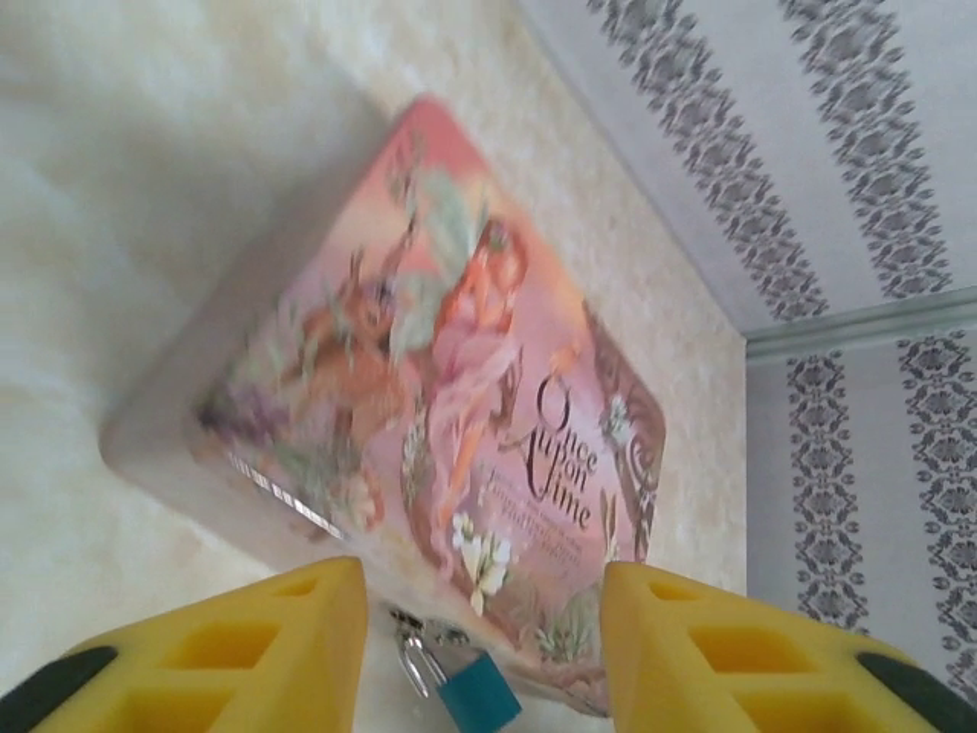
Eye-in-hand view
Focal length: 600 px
I'm the arm. In my wrist camera, how far is the padlock above or below where I'm pointing? According to the wrist camera, the padlock sits relative to the claw's center line at 13.1 centimeters down.
Along the approach axis only, how far from the fingertips to the padlock? To be level with the padlock, the gripper must still advance 7.5 centimeters.
How far should the hand move laterally to line up with the padlock? The left/right gap between the gripper fingers and the padlock measures 0.2 centimeters left.
